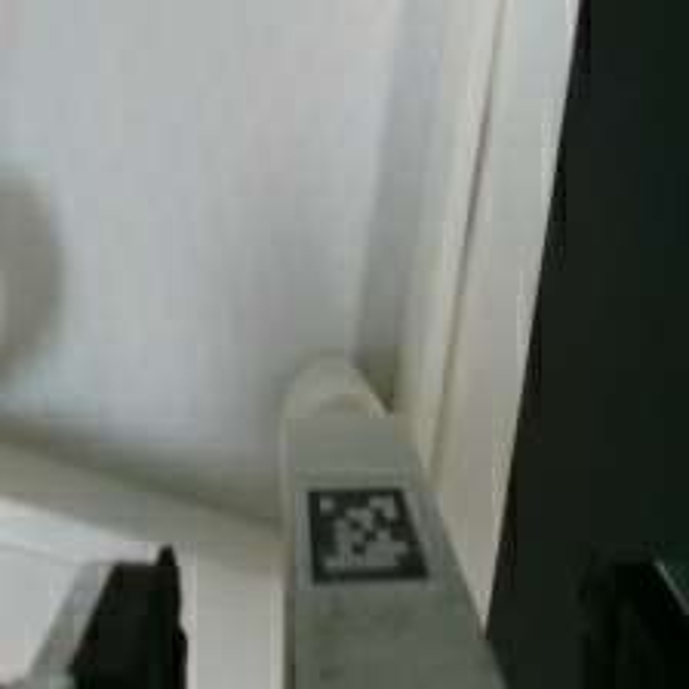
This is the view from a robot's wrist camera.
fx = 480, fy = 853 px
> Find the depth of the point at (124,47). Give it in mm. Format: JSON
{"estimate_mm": 142}
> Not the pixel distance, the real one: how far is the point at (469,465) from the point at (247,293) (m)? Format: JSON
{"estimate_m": 0.073}
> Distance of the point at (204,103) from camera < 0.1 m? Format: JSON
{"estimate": false}
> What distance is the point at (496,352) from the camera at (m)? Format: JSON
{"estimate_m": 0.138}
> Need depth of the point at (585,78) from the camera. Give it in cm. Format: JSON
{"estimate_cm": 16.9}
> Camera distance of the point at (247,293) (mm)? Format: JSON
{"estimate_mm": 152}
